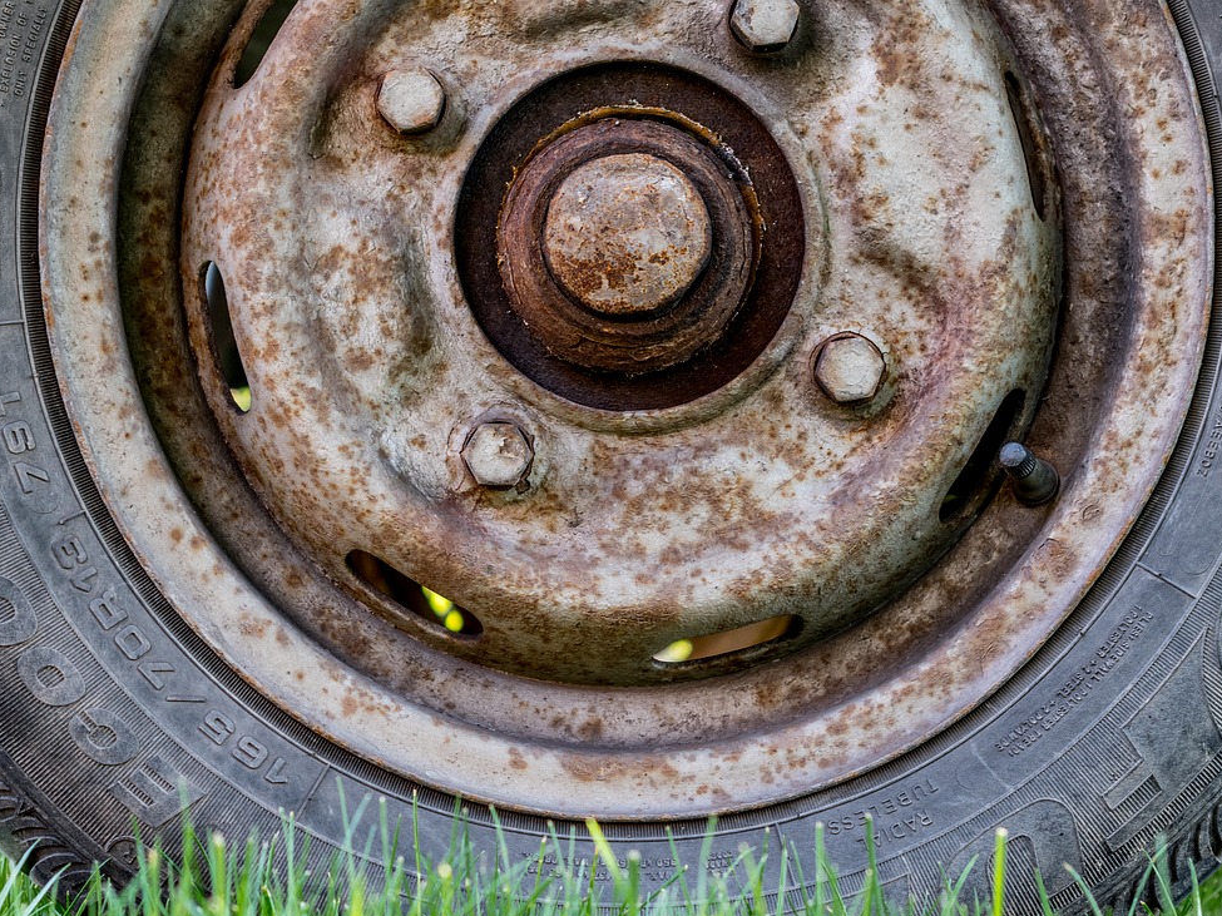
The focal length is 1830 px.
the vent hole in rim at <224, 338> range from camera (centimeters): 60.5
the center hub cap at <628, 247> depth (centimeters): 44.6
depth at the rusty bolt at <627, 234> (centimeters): 44.5
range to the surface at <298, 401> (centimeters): 45.2
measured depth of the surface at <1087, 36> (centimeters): 45.1
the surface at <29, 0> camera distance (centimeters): 42.4
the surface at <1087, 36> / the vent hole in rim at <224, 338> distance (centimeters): 29.7
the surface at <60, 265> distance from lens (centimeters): 43.2
